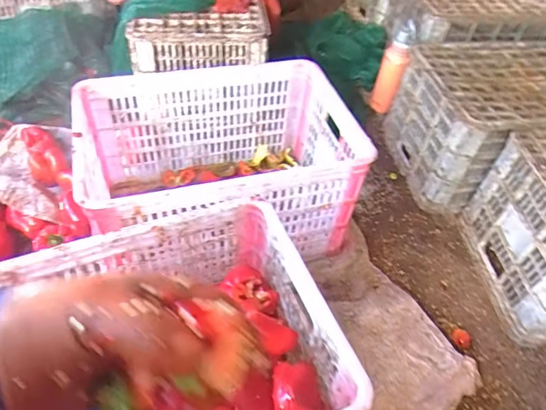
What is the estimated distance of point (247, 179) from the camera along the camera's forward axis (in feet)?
2.321

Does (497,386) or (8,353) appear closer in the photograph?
(8,353)

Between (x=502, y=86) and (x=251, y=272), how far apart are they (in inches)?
30.54

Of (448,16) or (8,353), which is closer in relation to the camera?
(8,353)

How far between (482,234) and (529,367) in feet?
0.944

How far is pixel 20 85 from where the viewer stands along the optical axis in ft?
3.678

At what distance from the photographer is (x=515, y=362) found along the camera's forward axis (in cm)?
84.4

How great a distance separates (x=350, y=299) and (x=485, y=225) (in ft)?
1.182

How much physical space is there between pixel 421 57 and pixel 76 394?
3.644 ft

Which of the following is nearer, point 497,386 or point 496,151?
point 497,386

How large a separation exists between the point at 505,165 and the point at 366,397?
2.118 ft

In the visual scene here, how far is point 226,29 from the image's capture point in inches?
43.81

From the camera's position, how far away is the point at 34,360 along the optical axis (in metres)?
0.207

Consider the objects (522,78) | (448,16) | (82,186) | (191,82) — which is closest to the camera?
(82,186)

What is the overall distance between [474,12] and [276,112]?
28.23 inches

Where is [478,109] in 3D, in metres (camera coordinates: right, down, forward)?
(0.452, -0.210, 0.952)

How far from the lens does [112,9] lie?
1.320 m

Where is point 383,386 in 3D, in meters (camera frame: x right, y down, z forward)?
(0.202, 0.331, 0.790)

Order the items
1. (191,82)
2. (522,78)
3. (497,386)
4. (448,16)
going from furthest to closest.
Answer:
(448,16) > (522,78) > (191,82) > (497,386)

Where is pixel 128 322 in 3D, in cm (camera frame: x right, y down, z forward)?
(-6.6, 5.4, 19.8)

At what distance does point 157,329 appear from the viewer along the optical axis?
0.201 m

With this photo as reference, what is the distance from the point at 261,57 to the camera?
111.9 cm

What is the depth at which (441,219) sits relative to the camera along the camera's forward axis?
1082 mm
